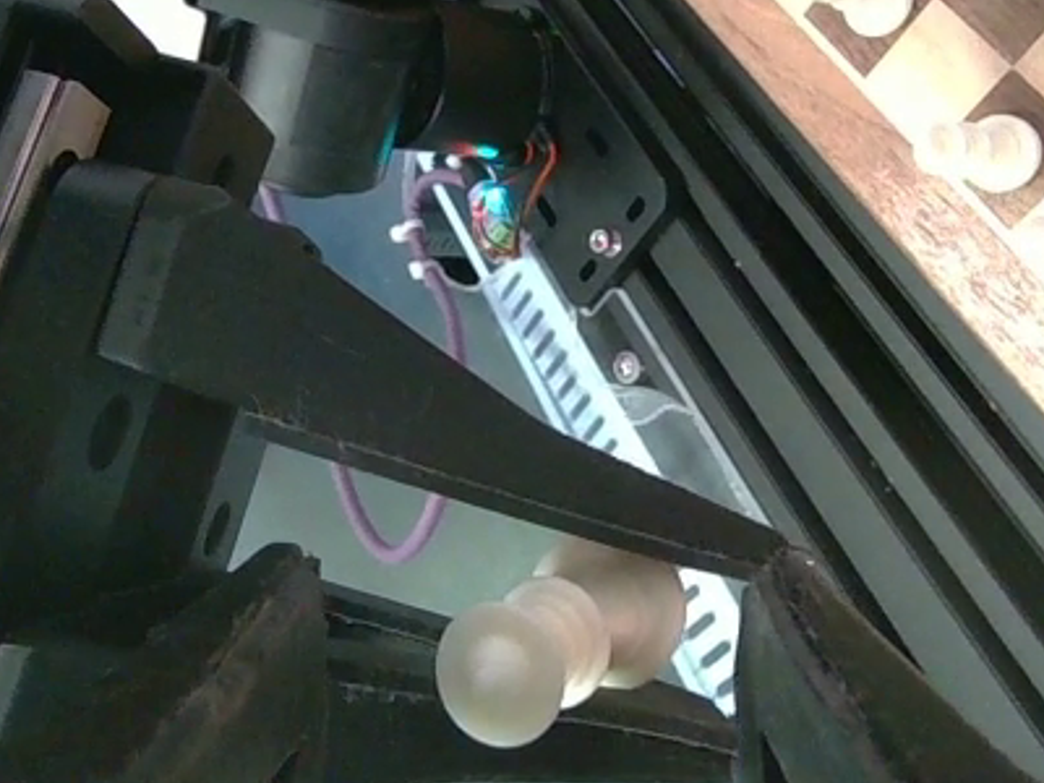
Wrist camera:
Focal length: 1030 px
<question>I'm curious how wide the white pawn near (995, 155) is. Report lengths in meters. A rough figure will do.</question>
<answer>0.02 m</answer>
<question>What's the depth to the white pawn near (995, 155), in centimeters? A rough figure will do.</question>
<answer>26 cm</answer>
